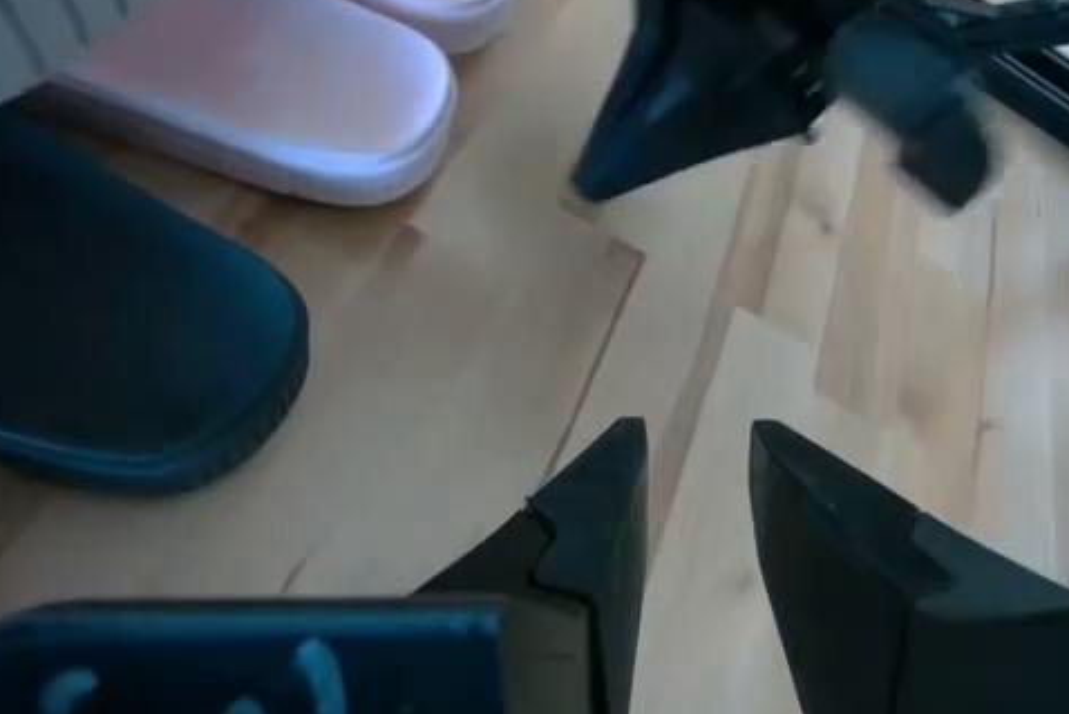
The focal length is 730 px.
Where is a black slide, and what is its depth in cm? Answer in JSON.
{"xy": [115, 348], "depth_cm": 18.3}
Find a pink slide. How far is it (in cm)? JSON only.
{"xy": [258, 79], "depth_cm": 24.0}
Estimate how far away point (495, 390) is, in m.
0.249
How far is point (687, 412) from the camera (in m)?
0.276
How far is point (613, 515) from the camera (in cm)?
7.4
